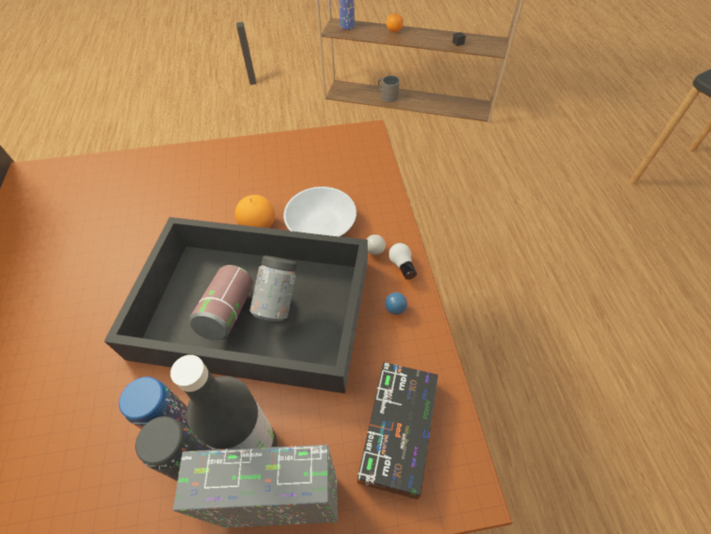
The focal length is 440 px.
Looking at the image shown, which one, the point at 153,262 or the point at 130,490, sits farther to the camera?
the point at 153,262

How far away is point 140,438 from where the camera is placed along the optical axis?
0.538m

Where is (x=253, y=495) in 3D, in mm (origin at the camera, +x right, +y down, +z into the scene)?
(-103, 231, 445)

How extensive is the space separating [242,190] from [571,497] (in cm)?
114.3

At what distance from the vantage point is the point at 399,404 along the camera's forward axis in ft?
2.157

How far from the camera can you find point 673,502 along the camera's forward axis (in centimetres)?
114.7

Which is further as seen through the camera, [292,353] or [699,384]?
[699,384]

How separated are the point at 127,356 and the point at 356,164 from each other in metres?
0.615

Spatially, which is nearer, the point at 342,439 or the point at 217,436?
the point at 217,436

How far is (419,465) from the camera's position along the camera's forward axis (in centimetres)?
60.9

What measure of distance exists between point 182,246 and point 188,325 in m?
0.174

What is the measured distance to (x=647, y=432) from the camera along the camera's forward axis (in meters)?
1.247

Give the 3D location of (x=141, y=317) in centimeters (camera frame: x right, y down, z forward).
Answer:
(-36.8, 8.7, 75.6)

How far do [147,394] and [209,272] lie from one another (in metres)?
0.311

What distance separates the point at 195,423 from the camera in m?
0.481

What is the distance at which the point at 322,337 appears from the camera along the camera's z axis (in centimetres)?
76.2

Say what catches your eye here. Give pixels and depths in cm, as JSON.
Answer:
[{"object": "bulb", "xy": [403, 260], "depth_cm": 81.6}, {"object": "can", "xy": [221, 303], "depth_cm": 70.3}, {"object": "ball", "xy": [395, 303], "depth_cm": 76.0}]

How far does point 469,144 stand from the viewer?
196.3 cm
